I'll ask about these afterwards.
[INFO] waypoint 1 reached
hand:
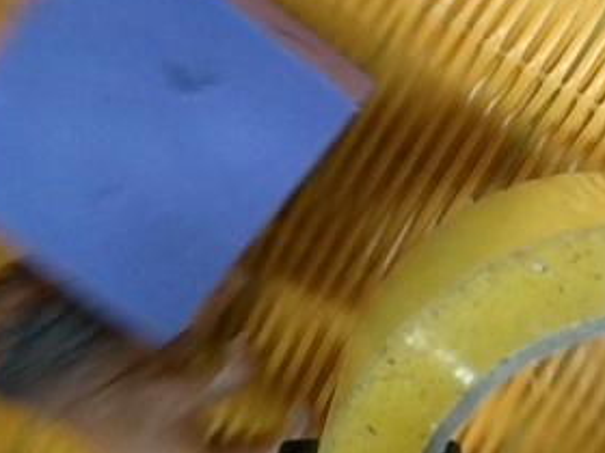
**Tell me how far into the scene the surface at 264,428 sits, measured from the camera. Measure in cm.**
24.4 centimeters

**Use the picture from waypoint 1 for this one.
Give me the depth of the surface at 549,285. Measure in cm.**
12.5 centimeters

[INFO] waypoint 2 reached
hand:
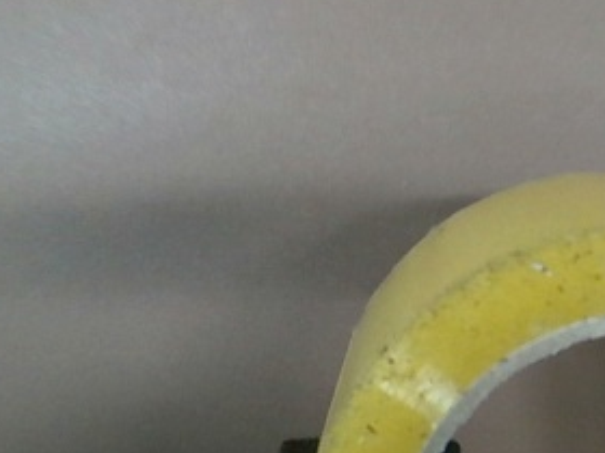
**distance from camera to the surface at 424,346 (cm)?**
13.0 centimeters

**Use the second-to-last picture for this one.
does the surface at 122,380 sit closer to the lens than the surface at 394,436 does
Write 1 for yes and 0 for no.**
0

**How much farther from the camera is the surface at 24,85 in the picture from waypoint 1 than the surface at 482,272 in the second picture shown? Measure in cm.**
3.7 centimeters

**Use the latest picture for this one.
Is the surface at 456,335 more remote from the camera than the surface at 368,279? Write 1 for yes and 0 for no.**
0

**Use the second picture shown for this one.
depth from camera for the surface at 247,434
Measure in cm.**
24.0 centimeters

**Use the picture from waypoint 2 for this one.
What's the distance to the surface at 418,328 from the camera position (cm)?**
12.9 centimeters

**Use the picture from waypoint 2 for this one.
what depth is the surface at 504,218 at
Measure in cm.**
15.0 centimeters

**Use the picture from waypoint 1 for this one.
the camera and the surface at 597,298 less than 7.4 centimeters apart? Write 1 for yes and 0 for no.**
0

